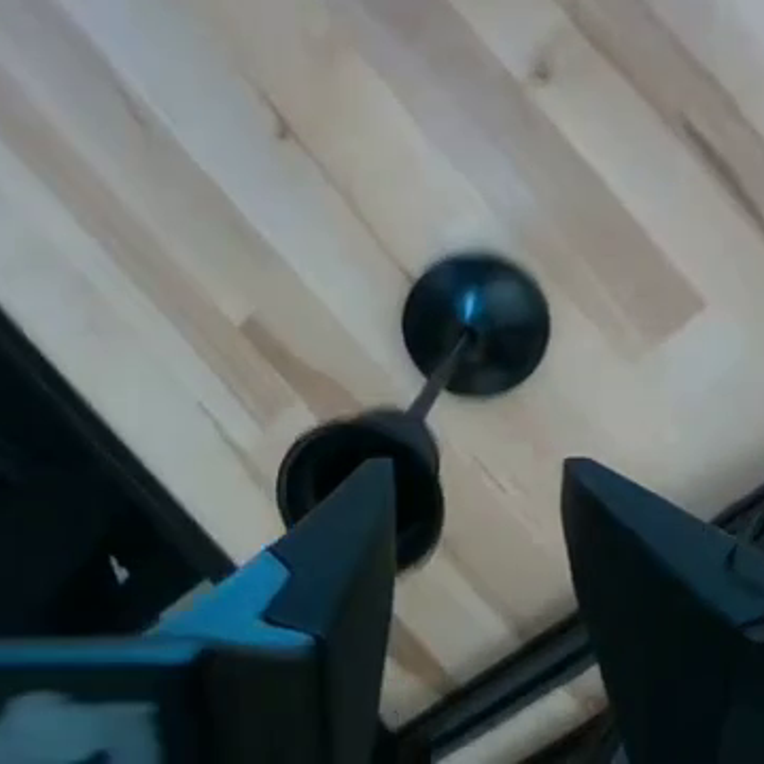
Are the gripper and the black holder seen at x=476, y=310 aligned to within 0.04m? Answer yes or no.
Answer: yes
